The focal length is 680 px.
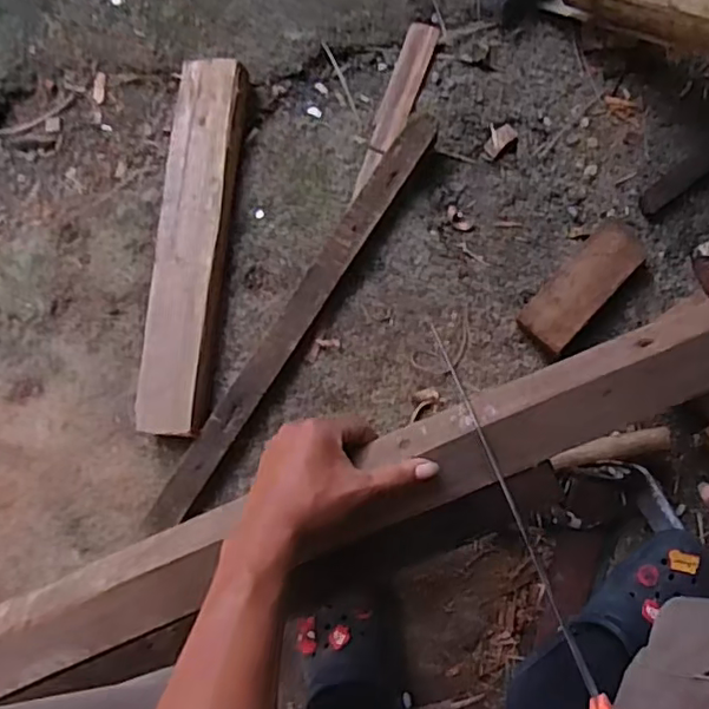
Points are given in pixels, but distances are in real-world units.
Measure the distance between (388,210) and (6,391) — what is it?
451 mm

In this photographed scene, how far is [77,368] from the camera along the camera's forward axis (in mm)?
816

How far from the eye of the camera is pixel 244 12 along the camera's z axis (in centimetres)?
86.7

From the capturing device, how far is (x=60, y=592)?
1.925 ft

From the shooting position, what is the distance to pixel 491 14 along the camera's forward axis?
80.0cm

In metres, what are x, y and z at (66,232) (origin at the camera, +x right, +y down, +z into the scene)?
(-0.295, -0.122, 0.857)

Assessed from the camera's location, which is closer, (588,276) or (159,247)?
(588,276)

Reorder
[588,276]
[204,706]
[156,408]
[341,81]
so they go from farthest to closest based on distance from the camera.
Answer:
1. [341,81]
2. [156,408]
3. [588,276]
4. [204,706]

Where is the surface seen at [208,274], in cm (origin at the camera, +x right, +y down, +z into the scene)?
(-13.6, -7.5, 76.5)

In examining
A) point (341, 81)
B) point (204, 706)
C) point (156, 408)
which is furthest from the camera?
point (341, 81)

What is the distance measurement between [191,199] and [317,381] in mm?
224

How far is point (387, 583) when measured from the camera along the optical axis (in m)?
0.659

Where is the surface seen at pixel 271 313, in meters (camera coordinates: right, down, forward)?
(-0.077, -0.038, 0.783)

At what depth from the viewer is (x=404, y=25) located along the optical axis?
0.826 metres

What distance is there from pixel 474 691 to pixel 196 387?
1.419 feet

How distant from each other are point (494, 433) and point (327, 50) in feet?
1.742

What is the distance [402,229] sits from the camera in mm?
773

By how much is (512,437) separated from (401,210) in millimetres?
348

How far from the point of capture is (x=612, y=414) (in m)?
0.527

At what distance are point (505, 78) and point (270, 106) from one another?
10.47 inches

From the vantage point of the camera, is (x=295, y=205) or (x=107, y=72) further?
(x=107, y=72)

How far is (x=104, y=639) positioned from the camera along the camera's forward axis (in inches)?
23.79
